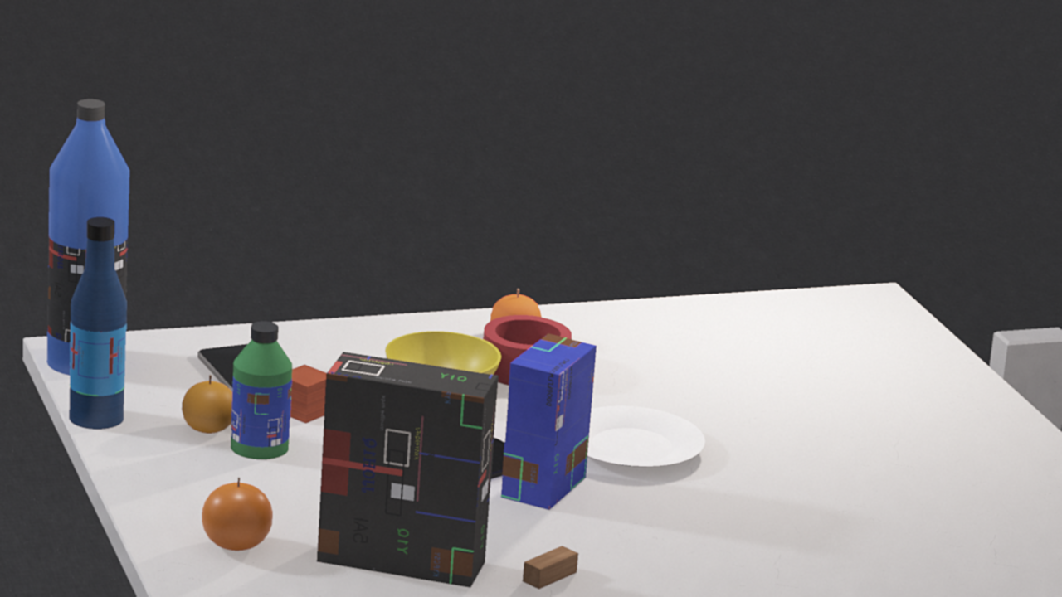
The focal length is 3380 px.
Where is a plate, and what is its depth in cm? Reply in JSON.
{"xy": [641, 436], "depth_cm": 375.4}
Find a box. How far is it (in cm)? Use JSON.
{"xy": [406, 468], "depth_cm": 335.9}
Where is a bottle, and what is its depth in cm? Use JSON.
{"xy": [261, 396], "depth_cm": 361.0}
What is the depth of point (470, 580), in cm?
338.7
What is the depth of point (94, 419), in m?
3.676
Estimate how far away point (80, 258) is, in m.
3.755
